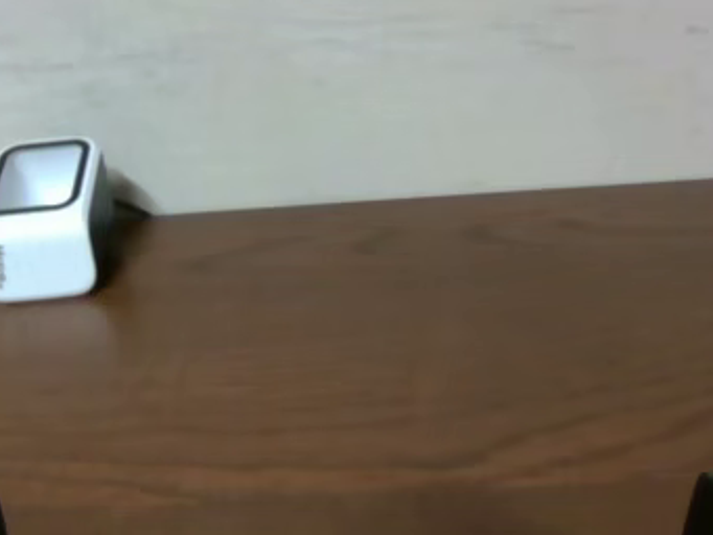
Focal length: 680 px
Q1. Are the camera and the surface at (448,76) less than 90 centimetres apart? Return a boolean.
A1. True

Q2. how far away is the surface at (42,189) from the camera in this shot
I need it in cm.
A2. Depth: 50.7 centimetres.

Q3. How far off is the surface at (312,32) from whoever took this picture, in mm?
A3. Somewhere near 560 millimetres.

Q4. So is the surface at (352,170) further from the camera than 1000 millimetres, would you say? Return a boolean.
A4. False

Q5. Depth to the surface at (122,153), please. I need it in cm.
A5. It's roughly 60.2 centimetres from the lens.

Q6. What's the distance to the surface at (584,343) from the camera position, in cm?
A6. I'd estimate 41.7 centimetres.

